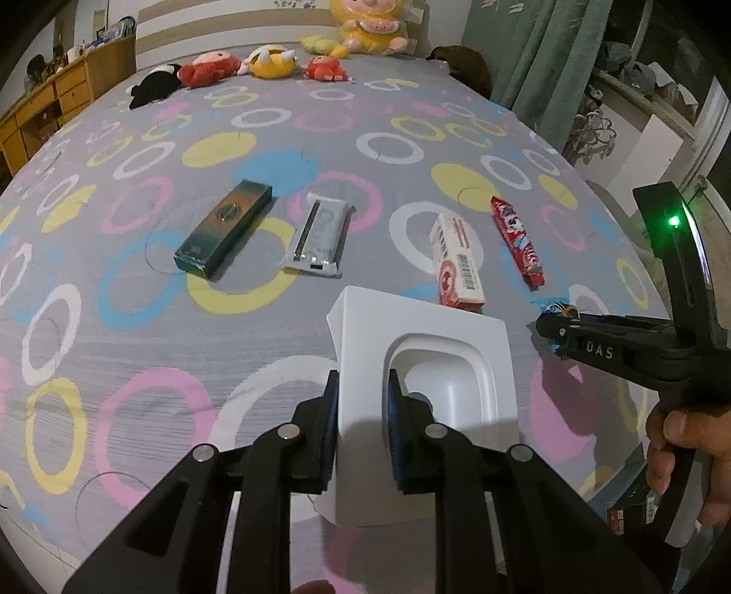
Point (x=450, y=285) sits 8.3 inches from the camera.
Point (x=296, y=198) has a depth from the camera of 10.7 inches.
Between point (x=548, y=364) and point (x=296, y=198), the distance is 11.7 inches.
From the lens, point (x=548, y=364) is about 8.3 inches away.
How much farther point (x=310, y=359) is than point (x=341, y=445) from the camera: 3.8 inches.
